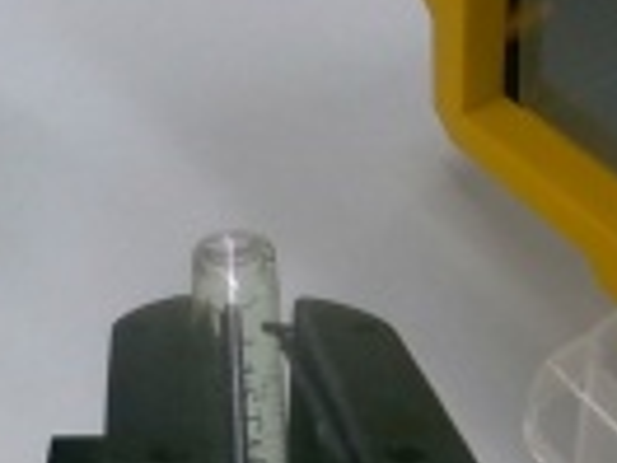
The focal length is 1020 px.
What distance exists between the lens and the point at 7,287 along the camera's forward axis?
1.063ft

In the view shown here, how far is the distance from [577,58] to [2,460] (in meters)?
0.192

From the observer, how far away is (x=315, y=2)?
0.410m

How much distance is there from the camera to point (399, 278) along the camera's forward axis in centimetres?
31.1

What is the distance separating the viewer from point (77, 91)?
15.38 inches

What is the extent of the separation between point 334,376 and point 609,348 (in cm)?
9.1

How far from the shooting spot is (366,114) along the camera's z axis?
0.362 metres

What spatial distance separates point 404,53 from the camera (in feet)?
1.254

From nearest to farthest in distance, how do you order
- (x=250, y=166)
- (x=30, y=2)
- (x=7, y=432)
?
(x=7, y=432) → (x=250, y=166) → (x=30, y=2)

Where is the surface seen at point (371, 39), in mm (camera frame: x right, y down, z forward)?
(21, -70, 390)

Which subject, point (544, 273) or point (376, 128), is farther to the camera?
point (376, 128)

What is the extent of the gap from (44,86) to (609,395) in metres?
0.295

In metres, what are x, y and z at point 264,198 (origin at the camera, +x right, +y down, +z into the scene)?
(-0.016, -0.010, 0.339)

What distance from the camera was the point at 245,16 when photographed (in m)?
0.410

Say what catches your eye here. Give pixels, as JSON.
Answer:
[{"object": "small clear tube", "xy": [240, 376]}]

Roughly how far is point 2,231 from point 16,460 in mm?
95

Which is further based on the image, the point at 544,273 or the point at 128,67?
the point at 128,67

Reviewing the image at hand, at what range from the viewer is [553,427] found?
16.2cm
